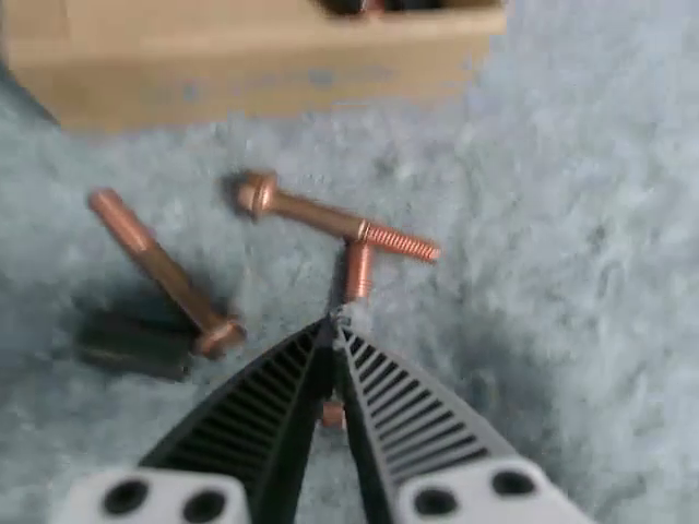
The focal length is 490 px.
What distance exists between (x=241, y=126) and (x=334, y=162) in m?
0.039

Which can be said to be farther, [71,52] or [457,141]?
[457,141]

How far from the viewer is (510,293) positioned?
0.194 meters

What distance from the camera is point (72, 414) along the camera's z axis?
16.5cm

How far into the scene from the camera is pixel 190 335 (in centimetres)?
16.6

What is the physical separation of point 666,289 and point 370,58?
15.2cm

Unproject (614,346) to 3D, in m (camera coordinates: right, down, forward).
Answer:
(0.105, 0.033, 0.195)

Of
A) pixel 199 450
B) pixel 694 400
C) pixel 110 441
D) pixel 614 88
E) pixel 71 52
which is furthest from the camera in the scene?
pixel 614 88

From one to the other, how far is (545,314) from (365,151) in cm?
9.7

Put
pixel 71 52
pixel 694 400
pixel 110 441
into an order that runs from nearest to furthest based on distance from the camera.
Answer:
pixel 71 52
pixel 110 441
pixel 694 400

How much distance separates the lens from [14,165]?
0.180 m

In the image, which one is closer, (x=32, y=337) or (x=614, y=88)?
(x=32, y=337)

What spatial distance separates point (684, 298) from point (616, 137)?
7.4 centimetres

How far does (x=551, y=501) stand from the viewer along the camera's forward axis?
7.1 centimetres

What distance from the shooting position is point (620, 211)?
0.682ft

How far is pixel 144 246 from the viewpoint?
172mm

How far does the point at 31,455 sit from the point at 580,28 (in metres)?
0.278

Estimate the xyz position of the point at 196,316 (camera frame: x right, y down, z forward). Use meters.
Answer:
(-0.052, 0.018, 0.167)

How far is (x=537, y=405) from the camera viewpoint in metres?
0.187

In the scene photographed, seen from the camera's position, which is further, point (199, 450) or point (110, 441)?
point (110, 441)

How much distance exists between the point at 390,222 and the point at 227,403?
4.43 inches

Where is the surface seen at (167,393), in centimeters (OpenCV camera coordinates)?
(-6.3, 4.5, 17.0)

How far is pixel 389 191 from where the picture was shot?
0.645 ft
